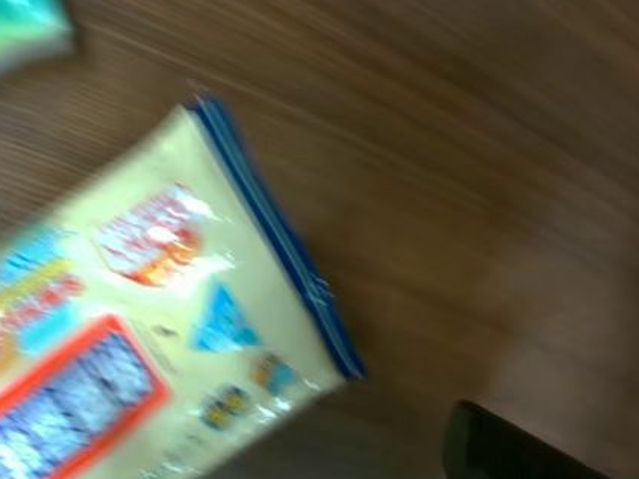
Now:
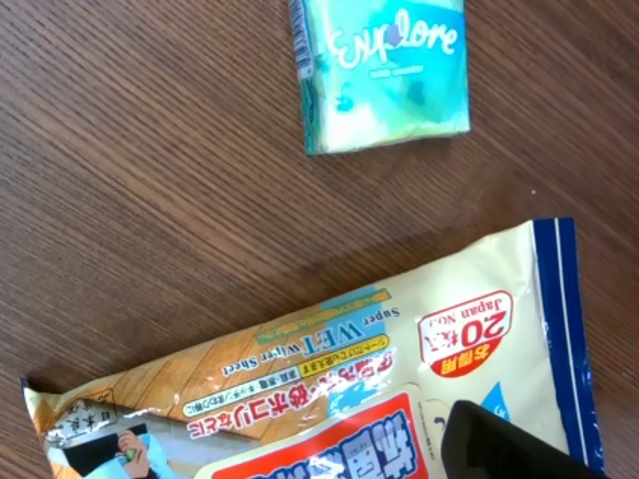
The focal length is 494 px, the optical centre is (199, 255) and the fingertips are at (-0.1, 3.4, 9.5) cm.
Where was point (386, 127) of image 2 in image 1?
out of view
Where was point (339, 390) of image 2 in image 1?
[30, 327]
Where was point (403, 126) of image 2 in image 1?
out of view
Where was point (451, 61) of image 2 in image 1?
out of view
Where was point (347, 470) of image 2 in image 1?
[68, 408]
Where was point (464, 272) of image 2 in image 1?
[131, 172]
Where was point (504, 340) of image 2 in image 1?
[201, 232]
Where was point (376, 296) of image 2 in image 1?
[39, 217]
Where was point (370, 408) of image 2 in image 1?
[72, 338]
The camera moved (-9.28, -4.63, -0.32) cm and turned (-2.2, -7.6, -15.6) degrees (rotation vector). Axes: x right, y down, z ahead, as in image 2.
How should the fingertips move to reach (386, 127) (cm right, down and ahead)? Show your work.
In image 1: out of view, so can't triangulate
Depth ≈ 16.3 cm
Right of the camera = (x - centre x) * depth / focal length = (386 - 199) * 16.3 / 494 = 6.2 cm
Down from the camera = (y - centre y) * depth / focal length = (127 - 255) * 16.3 / 494 = -4.2 cm
From the fingertips = (right, down, depth) - fingertips = (6.2, -4.2, 16.3) - (-0.1, 3.4, 9.5) = (6.3, -7.6, 6.8) cm
Between the fingers? no
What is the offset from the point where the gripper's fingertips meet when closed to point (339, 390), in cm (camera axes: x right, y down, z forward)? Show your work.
In image 1: (30, 327)
Lens distortion: small
With the camera's turn undone = (30, 327) rotated by (2.2, 7.6, 15.6) degrees = (90, 268)
Disparity in x = 90 - 339 = -249 px
Pixels from centre = 90 - 199 = -109 px
Depth = (focal length * move right - pixels from centre * move ahead) / disparity = (494 * (-9.28) - (-109) * (-0.32)) / (-249) = (-4584.32 - 34.88) / (-249) = -4619.2 / (-249) = 18.6 cm
Right of the camera = (x - centre x) * depth / focal length = (339 - 199) * 18.6 / 494 = 5.3 cm
Down from the camera = (y - centre y) * depth / focal length = (390 - 255) * 18.6 / 494 = 5.1 cm
From the fingertips = (right, down, depth) - fingertips = (5.3, 5.1, 18.6) - (-0.1, 3.4, 9.5) = (5.4, 1.7, 9.1) cm
Between the fingers? no
